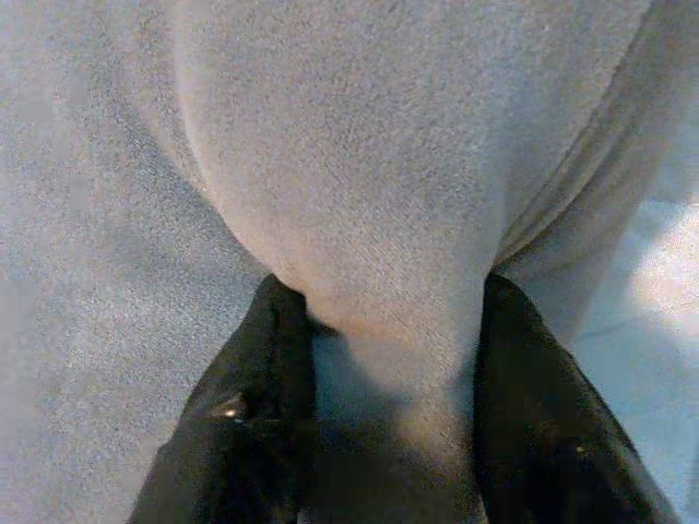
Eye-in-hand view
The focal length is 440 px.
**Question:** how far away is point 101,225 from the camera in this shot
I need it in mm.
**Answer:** Approximately 99 mm.

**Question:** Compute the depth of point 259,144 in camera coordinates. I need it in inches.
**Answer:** Around 2.6 in.

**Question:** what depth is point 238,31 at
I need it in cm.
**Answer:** It's 6.2 cm away.

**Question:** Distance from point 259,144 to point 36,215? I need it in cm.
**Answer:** Somewhere around 6.9 cm.

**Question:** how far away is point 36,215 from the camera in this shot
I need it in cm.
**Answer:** I'd estimate 10.2 cm.

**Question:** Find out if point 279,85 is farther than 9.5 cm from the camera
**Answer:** no

